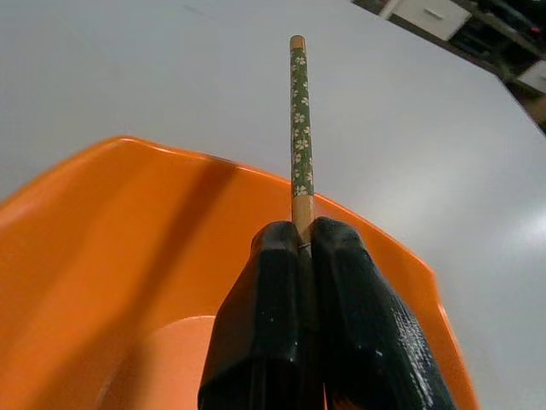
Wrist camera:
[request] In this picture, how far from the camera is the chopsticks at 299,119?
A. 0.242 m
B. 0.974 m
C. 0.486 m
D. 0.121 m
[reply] D.
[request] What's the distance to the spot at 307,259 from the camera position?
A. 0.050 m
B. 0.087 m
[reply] B.
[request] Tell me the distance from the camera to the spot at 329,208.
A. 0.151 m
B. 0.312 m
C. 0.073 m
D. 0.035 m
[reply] A.
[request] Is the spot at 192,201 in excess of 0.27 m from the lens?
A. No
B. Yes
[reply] A.
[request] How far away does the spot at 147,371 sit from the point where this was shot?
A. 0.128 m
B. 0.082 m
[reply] A.
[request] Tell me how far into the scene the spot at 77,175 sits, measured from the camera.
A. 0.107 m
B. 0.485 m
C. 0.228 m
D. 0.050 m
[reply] A.
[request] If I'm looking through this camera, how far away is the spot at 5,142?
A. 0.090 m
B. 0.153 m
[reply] B.
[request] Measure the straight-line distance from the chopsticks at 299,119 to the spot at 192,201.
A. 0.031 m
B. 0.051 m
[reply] B.
